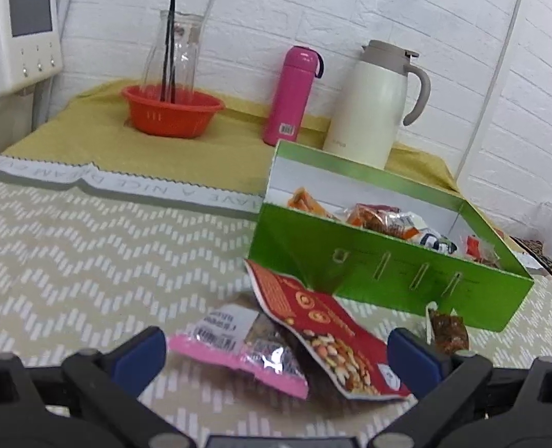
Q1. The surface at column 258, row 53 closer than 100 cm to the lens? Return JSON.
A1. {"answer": true}

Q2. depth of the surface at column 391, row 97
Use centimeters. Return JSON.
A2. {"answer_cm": 66.9}

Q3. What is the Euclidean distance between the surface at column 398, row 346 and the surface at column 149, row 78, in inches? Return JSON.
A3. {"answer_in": 23.4}

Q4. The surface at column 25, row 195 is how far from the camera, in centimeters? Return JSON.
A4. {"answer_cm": 34.0}

